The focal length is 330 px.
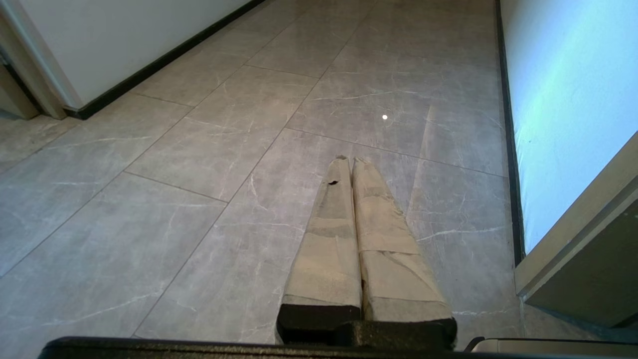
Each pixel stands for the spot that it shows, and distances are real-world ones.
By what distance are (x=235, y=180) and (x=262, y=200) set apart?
0.448ft

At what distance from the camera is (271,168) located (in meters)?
1.121

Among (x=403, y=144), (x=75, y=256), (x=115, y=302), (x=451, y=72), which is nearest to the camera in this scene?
(x=115, y=302)

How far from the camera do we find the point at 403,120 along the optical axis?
1.325 meters

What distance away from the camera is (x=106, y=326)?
0.749 metres

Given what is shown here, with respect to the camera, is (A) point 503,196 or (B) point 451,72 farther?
(B) point 451,72

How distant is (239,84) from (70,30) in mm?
649

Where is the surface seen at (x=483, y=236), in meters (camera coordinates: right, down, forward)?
(0.467, 0.145, 0.925)

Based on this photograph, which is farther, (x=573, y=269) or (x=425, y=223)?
(x=425, y=223)

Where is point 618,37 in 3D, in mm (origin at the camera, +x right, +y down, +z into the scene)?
(600, -299, 649)

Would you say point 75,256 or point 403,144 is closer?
point 75,256

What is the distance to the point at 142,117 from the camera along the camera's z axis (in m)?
1.333

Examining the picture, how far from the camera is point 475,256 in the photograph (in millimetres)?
880

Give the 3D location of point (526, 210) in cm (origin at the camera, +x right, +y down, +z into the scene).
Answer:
(57.6, 6.9, 90.1)

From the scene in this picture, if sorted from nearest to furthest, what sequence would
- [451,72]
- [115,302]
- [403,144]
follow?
[115,302], [403,144], [451,72]

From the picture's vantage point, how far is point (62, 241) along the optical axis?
0.906 metres

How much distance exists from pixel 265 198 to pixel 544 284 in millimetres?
760

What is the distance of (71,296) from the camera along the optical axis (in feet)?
2.614

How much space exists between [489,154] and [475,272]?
1.717ft

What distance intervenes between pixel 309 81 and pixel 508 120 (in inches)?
34.68

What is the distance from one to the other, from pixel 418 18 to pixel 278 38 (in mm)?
972

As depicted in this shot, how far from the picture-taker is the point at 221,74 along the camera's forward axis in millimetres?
1598

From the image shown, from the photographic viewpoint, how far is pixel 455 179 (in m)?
1.088
